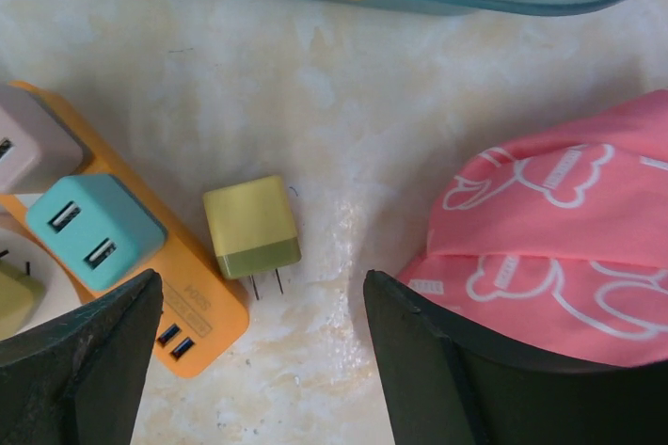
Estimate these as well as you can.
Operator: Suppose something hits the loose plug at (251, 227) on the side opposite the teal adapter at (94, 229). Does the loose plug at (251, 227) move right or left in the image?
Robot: left
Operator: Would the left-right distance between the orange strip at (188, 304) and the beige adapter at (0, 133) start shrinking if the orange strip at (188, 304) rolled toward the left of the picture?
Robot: yes
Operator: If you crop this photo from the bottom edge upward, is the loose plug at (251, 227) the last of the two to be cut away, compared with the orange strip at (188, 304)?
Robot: yes
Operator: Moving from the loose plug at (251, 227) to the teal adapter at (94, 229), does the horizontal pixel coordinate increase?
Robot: no
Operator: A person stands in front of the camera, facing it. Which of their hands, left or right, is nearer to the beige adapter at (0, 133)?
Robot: right
